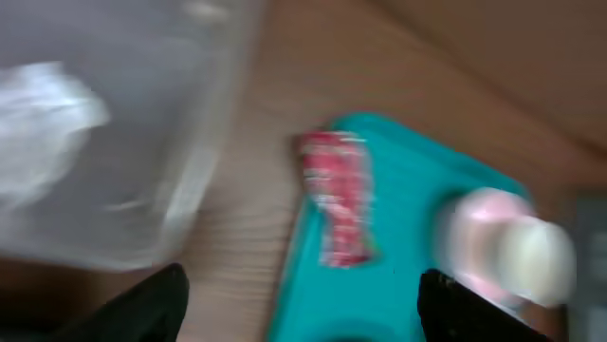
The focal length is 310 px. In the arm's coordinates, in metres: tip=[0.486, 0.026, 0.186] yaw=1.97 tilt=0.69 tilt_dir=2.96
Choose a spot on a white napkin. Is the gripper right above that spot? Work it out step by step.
White napkin: at (43, 134)
Going straight down, the gripper lands at: (211, 230)
Offset right in the image ~ -0.124 m
Offset up in the image ~ 0.073 m
Image right, in the arm's axes = (cos(yaw), sin(yaw)) = (cos(1.97), sin(1.97)) = (-0.389, 0.921)
Image up, in the arm's axes = (-sin(yaw), cos(yaw)) = (-0.921, -0.389)
Move = offset right * image right + offset up * image up = -0.124 * (-0.389, 0.921) + 0.073 * (-0.921, -0.389) = (-0.019, -0.143) m
Target = tip + move = (0.486, 0.026) + (-0.019, -0.143) = (0.467, -0.117) m
Length of the move = sqrt((-0.019)**2 + (-0.143)**2) = 0.144 m
Lined up (within 0.02 m)? 0.144 >= 0.02, so no
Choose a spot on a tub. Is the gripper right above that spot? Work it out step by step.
Tub: at (162, 191)
Going straight down, the gripper lands at: (211, 230)
Offset right in the image ~ -0.041 m
Offset up in the image ~ 0.034 m
Image right, in the arm's axes = (cos(yaw), sin(yaw)) = (cos(1.97), sin(1.97)) = (-0.389, 0.921)
Image up, in the arm's axes = (-sin(yaw), cos(yaw)) = (-0.921, -0.389)
Move = offset right * image right + offset up * image up = -0.041 * (-0.389, 0.921) + 0.034 * (-0.921, -0.389) = (-0.015, -0.051) m
Target = tip + move = (0.486, 0.026) + (-0.015, -0.051) = (0.471, -0.025) m
Length of the move = sqrt((-0.015)**2 + (-0.051)**2) = 0.053 m
Lined up (within 0.02 m)? 0.053 >= 0.02, so no
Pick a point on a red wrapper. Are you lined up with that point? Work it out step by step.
Red wrapper: at (337, 194)
Going straight down, the gripper lands at: (211, 230)
Offset right in the image ~ 0.109 m
Offset up in the image ~ 0.034 m
Image right, in the arm's axes = (cos(yaw), sin(yaw)) = (cos(1.97), sin(1.97)) = (-0.389, 0.921)
Image up, in the arm's axes = (-sin(yaw), cos(yaw)) = (-0.921, -0.389)
Move = offset right * image right + offset up * image up = 0.109 * (-0.389, 0.921) + 0.034 * (-0.921, -0.389) = (-0.074, 0.087) m
Target = tip + move = (0.486, 0.026) + (-0.074, 0.087) = (0.412, 0.113) m
Length of the move = sqrt((-0.074)**2 + 0.087**2) = 0.114 m
Lined up (within 0.02 m)? 0.114 >= 0.02, so no
